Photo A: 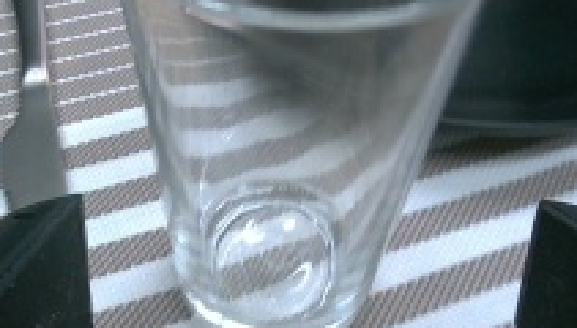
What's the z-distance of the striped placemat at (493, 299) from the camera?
Depth: 179 mm.
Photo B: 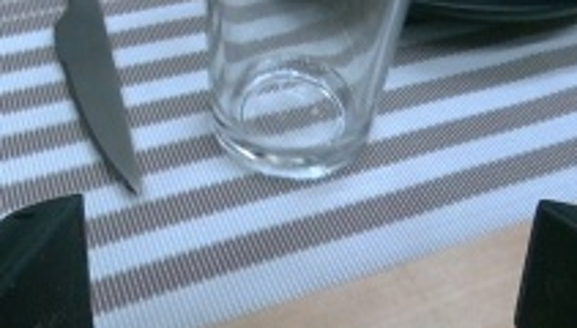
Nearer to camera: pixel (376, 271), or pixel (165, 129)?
Looks like pixel (376, 271).
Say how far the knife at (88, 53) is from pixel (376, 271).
Estimated: 138 mm.
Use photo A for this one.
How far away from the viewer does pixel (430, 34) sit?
The camera is 100 mm from pixel (430, 34).
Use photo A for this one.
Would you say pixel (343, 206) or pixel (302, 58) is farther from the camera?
It would be pixel (343, 206).
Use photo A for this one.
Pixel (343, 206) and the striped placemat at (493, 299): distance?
roughly 81 mm
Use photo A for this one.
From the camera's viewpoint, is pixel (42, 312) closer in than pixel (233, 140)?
yes
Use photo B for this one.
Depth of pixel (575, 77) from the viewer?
I'd estimate 253 mm.
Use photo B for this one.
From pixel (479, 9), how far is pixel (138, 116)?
Straight line: 134 mm.
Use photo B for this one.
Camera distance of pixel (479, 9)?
Maybe 232 mm.
